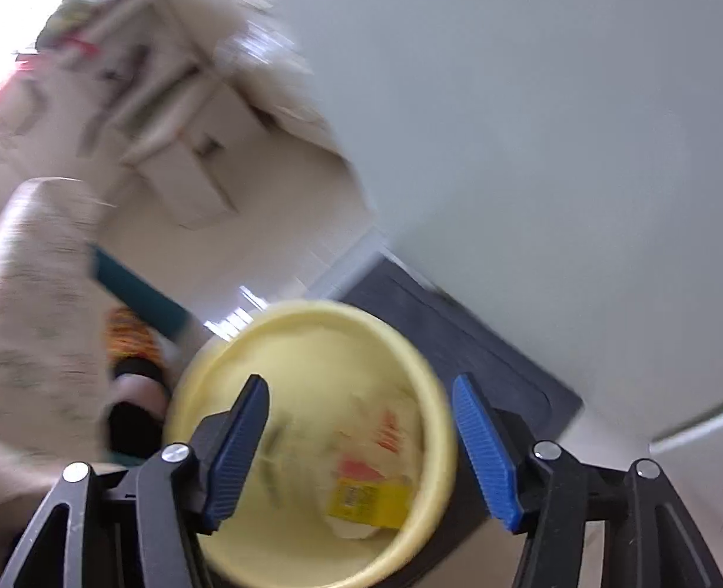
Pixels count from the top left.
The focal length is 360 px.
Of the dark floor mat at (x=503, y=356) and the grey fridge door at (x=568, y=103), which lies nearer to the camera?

The grey fridge door

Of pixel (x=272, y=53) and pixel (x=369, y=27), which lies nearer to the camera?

Pixel (x=369, y=27)

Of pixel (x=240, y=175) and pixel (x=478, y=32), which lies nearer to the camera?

Pixel (x=478, y=32)

